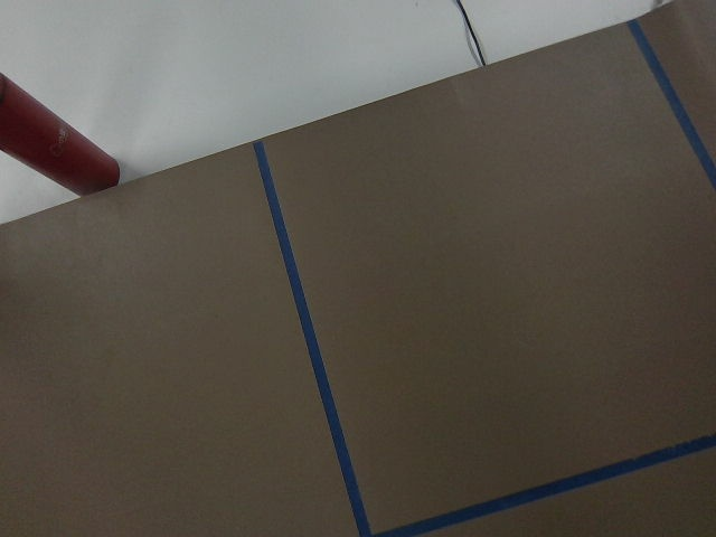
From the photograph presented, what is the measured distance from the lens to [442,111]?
52.1 centimetres

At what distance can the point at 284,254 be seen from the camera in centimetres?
50.5

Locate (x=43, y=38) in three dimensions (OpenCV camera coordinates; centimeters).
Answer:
(-44.4, -32.8, 72.9)

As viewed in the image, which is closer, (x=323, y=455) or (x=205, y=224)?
(x=323, y=455)

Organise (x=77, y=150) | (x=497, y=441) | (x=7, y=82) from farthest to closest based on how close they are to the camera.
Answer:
(x=77, y=150) → (x=7, y=82) → (x=497, y=441)

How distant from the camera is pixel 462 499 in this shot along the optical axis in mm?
440

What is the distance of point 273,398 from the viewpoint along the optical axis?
18.71 inches

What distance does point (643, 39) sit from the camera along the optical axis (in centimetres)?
51.6

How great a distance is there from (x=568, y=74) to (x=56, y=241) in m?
0.545

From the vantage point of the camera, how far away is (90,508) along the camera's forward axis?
47.0cm

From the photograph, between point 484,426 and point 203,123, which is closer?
point 484,426

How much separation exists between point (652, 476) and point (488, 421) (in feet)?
0.454

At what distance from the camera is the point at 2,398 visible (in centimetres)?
50.1

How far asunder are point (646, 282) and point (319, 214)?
0.306m

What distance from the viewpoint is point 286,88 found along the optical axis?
26.12 inches

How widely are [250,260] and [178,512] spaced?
0.776 ft

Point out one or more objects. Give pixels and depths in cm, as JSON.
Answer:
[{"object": "red cylinder", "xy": [55, 145], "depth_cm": 54.9}]

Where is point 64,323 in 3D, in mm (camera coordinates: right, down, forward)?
(-290, 52, 513)
